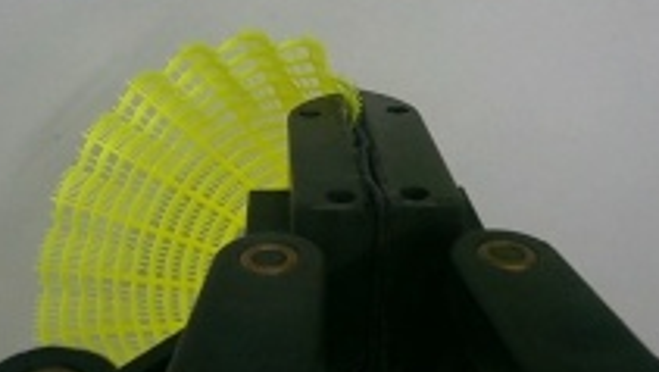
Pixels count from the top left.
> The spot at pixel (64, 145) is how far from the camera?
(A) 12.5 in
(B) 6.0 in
(B) 6.0 in
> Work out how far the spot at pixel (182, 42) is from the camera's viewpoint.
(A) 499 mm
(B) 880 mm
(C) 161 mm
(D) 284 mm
(C) 161 mm
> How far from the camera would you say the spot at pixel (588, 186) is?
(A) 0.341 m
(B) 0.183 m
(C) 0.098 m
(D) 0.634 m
(B) 0.183 m
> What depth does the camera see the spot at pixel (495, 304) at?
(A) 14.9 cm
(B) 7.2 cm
(B) 7.2 cm
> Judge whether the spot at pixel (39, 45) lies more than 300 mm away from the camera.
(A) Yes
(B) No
(B) No
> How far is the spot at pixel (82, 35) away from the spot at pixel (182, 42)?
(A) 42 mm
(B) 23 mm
(B) 23 mm
